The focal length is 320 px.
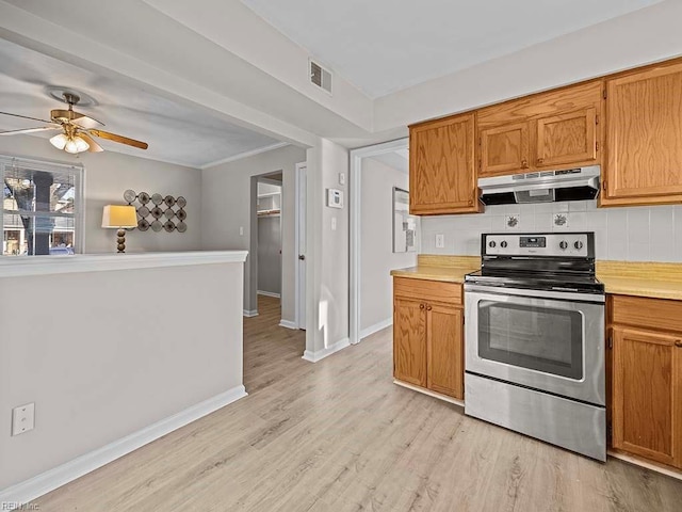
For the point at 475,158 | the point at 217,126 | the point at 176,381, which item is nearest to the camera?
the point at 176,381

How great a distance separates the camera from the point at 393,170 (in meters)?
4.50

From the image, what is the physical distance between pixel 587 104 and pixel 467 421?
215 cm

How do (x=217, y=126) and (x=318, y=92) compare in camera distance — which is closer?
(x=318, y=92)

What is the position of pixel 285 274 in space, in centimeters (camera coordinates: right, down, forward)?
(-77, 26, 449)

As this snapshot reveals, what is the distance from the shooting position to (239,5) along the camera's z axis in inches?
70.7

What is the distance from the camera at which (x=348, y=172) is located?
354cm

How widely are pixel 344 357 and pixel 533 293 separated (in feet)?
6.23

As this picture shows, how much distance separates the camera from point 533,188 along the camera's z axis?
219 centimetres

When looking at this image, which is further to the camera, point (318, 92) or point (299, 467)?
point (318, 92)

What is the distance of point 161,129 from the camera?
3.84 metres

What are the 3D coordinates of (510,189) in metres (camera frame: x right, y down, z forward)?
(1.19, -0.47, 2.28)

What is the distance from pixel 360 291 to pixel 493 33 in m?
2.56

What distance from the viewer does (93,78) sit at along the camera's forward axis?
2.64m

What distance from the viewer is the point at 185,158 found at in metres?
5.06

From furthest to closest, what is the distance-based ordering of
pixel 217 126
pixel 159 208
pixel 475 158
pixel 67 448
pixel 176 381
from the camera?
1. pixel 159 208
2. pixel 217 126
3. pixel 475 158
4. pixel 176 381
5. pixel 67 448

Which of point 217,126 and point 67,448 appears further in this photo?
point 217,126

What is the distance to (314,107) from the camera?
2457mm

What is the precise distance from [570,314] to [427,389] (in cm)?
113

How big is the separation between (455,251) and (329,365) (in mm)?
1552

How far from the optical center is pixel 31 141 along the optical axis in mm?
3928

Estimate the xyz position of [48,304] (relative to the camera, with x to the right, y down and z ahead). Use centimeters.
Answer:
(-137, 23, 152)

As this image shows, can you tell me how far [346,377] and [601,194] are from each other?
2.25 m
